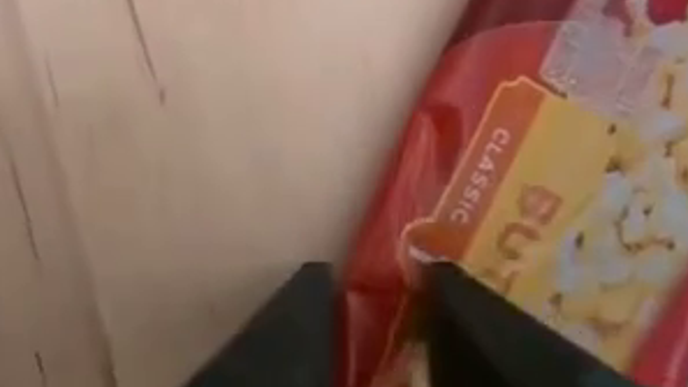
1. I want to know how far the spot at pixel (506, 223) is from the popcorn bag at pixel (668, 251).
2.6 centimetres.
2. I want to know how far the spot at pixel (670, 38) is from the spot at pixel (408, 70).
3.8 centimetres.
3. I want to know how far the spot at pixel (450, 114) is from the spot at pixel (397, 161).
0.9 centimetres.
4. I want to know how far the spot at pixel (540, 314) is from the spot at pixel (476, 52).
3.7 centimetres.
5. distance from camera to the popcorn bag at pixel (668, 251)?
11.0 centimetres.
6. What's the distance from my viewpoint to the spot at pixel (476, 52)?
10.2 centimetres.
